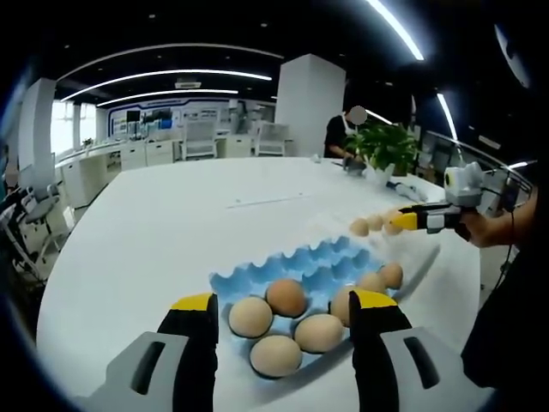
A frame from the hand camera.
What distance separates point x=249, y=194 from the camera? 53.4 centimeters
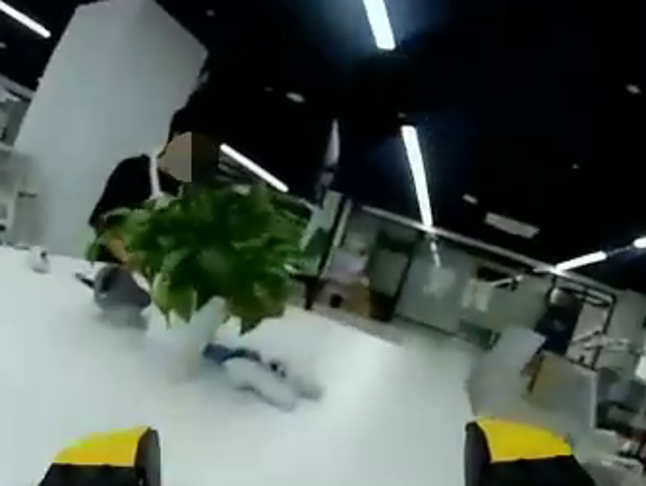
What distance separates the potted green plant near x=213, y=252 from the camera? 64.2 centimeters
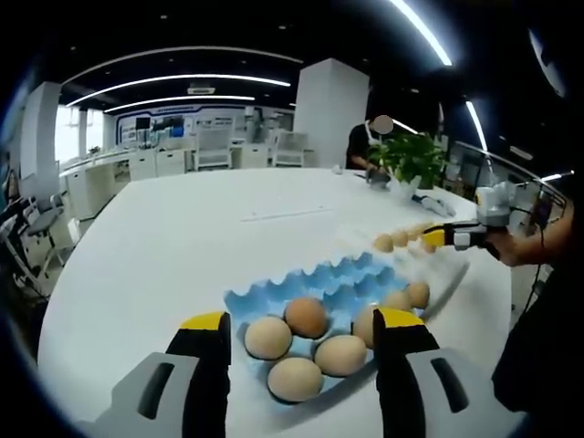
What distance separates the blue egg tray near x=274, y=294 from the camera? 22.2 centimeters
